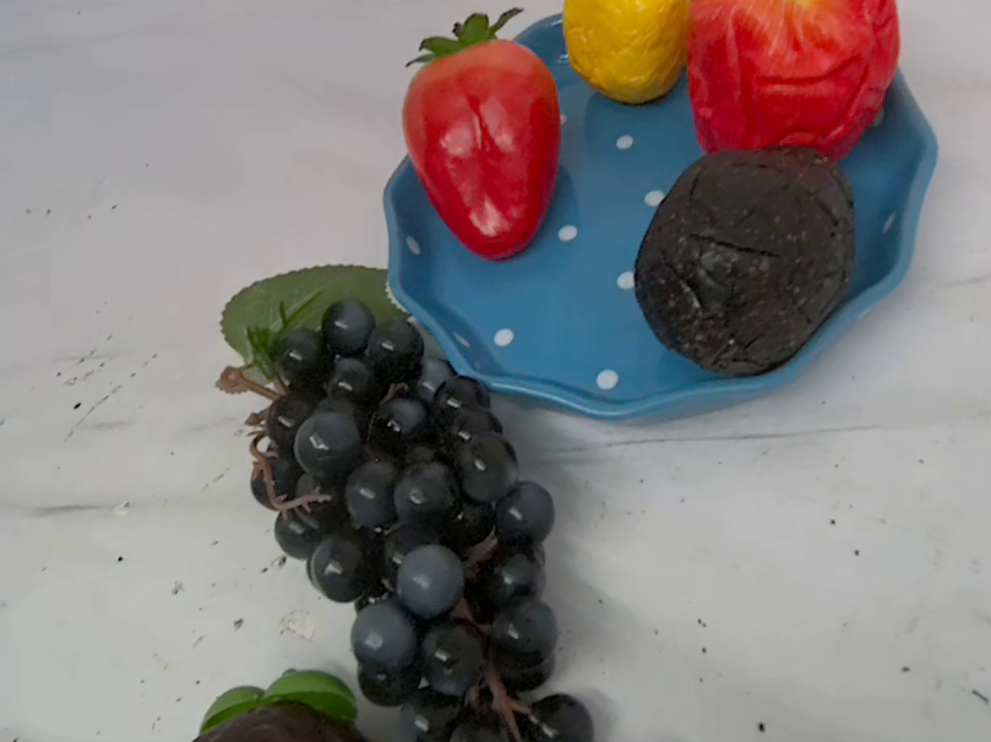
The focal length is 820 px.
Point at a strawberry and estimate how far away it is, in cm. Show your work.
Position in the image: (482, 101)
Edges: (418, 172), (557, 102)
Size in the image = sqrt((557 - 418)^2 + (172 - 102)^2) = 156 px
True size ≈ 5.5 cm
Distance = focal length * true size / size in the image = 820 * 5.5 / 156 = 28.9 cm
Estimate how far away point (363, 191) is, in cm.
36.7
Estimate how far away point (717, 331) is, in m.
0.23
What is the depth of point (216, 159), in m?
0.40
